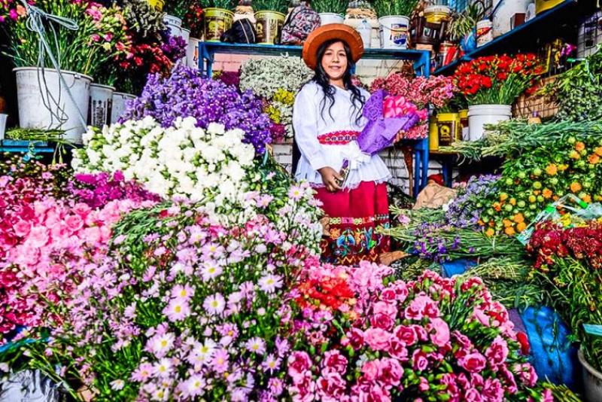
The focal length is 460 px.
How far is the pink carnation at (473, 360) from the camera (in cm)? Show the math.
Edge pixels: (457, 362), (486, 362)
Actual span: about 7.0 cm
Apparent span = 486 - 457 = 29 px
Depth = focal length * actual span / apparent span = 460 * 7.0 / 29 = 111.0 cm
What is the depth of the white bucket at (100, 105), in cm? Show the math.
Edge pixels: (103, 84), (97, 126)
Actual span: about 26.4 cm
Apparent span = sqrt((103 - 97)^2 + (126 - 84)^2) = 42 px
Depth = focal length * actual span / apparent span = 460 * 26.4 / 42 = 289.1 cm
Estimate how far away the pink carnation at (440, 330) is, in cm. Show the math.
Edge pixels: (440, 318), (440, 346)
Actual span: about 7.1 cm
Apparent span = 346 - 318 = 28 px
Depth = focal length * actual span / apparent span = 460 * 7.1 / 28 = 116.6 cm
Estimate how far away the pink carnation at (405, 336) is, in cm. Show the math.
Edge pixels: (394, 335), (417, 335)
Actual span: about 5.4 cm
Apparent span = 417 - 394 = 23 px
Depth = focal length * actual span / apparent span = 460 * 5.4 / 23 = 108.0 cm
